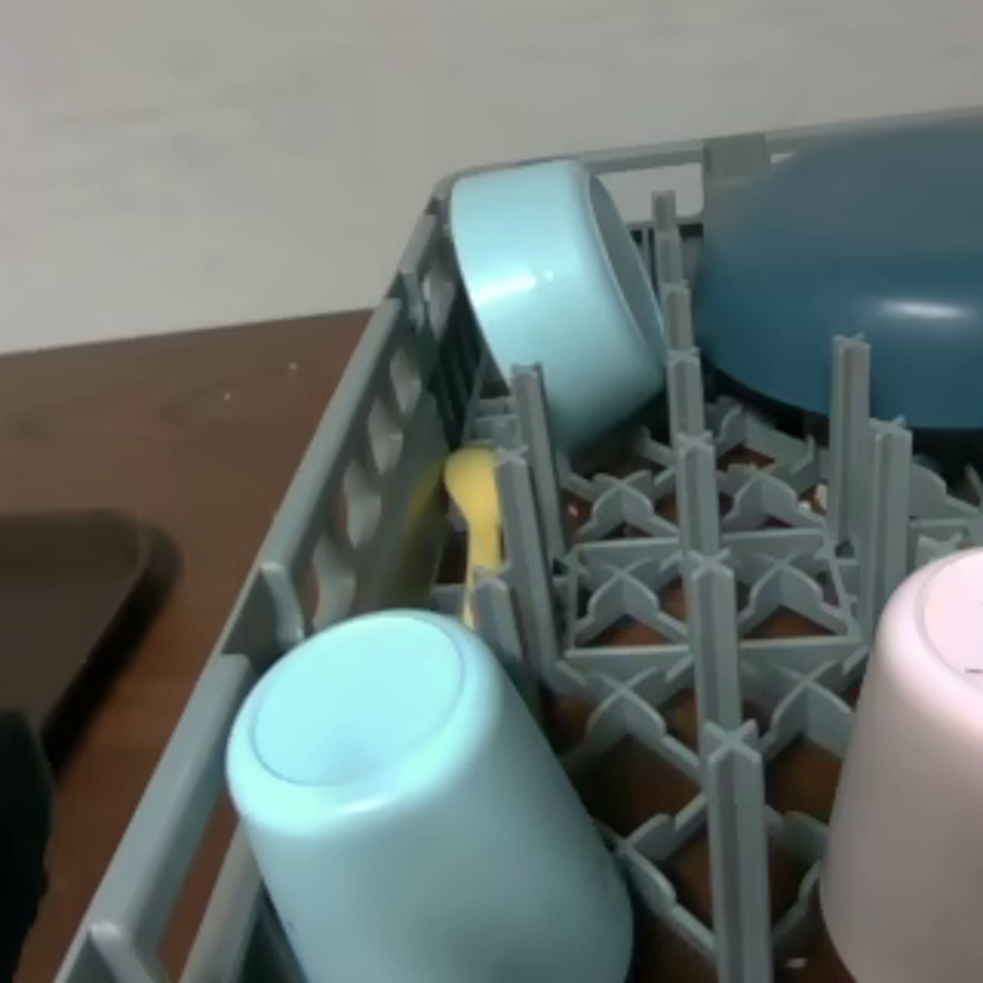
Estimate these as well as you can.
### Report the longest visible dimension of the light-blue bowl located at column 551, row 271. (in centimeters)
10.7 centimeters.

